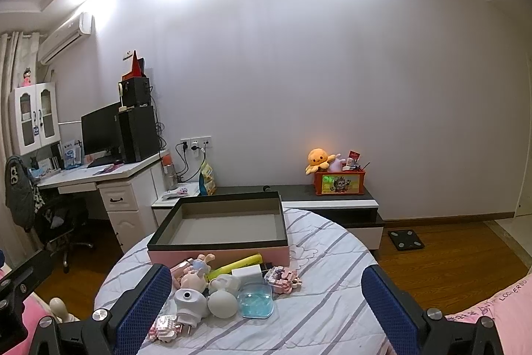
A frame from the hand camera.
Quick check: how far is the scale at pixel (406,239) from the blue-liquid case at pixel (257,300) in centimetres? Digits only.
164.2
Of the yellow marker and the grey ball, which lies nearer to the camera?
grey ball
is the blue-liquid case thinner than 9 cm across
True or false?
true
